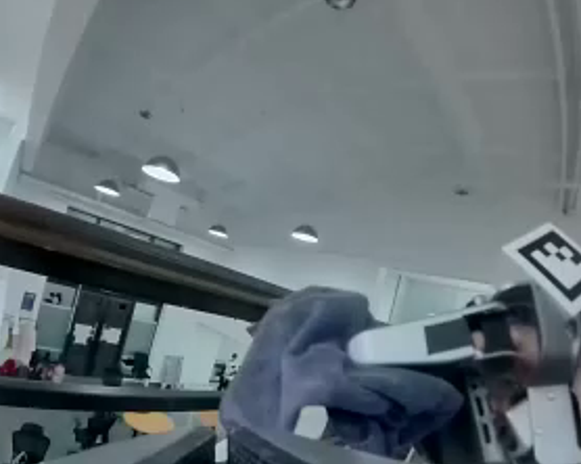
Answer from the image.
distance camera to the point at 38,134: 134 inches
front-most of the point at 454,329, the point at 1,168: the point at 454,329
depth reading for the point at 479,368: 8 inches
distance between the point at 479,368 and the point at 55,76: 120 inches
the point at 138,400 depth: 17 inches
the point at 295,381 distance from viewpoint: 7 inches
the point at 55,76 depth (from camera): 80 inches
